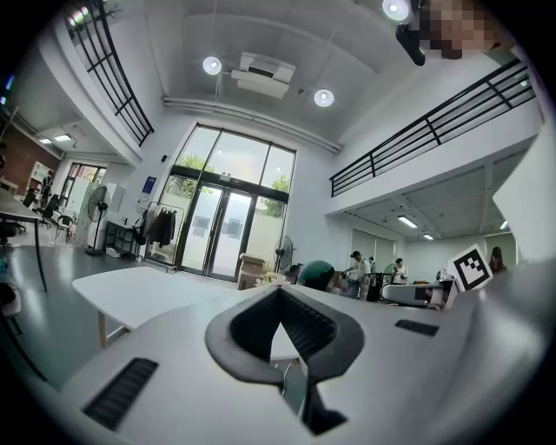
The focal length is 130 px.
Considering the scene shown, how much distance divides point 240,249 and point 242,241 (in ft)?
0.747

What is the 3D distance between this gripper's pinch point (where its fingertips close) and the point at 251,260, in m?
2.821

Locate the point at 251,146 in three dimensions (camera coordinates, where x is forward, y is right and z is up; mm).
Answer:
(3719, -855, 2365)

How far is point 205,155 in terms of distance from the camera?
324.8cm

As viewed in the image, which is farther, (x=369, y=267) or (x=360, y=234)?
(x=360, y=234)

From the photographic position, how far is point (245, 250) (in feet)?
10.549

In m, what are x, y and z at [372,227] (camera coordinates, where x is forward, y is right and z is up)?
(4.296, 3.466, -0.186)

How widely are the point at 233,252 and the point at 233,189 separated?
165.0 centimetres

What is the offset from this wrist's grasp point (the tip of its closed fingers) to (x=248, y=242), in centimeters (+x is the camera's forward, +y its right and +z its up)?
(317.4, -77.6, -45.3)

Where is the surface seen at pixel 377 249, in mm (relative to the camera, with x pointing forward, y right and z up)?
(4404, 3857, -1050)

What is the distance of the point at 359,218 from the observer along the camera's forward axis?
4138mm

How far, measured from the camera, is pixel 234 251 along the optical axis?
3.154 metres

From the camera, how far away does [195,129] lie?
3.224 metres

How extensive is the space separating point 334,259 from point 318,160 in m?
3.177

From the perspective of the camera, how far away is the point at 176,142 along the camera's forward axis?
2758mm

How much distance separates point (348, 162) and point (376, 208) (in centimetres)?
152.9

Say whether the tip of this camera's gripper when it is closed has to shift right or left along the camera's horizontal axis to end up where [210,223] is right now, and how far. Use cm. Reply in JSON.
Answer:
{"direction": "left", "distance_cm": 171.9}

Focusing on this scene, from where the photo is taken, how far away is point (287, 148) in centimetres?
403.2

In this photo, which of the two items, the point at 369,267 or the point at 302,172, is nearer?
the point at 369,267

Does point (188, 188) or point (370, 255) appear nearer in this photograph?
point (188, 188)

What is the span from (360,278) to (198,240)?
4.321m

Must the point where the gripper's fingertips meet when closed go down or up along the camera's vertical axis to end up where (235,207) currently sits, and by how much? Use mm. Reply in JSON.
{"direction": "up", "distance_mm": 446}

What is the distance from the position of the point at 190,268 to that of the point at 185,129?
12.618 feet

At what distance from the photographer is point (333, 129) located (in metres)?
3.887

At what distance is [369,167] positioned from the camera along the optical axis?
8.406 feet
